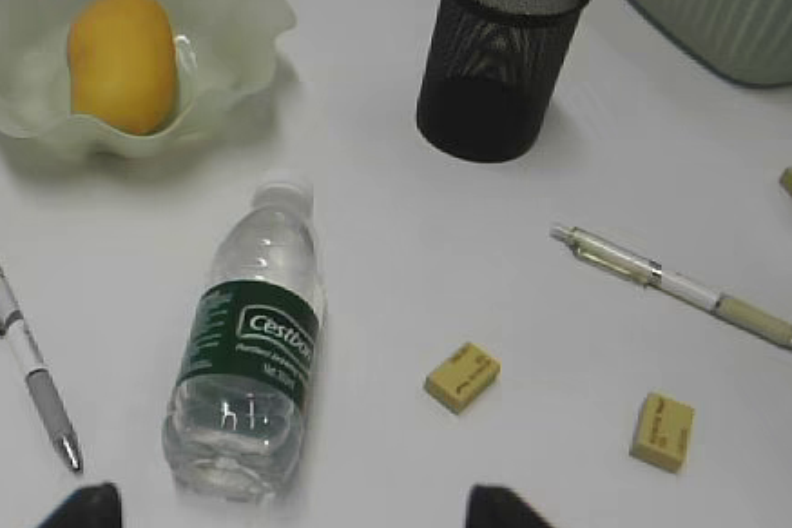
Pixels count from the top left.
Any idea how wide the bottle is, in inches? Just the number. 2.1
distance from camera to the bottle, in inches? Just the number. 14.1
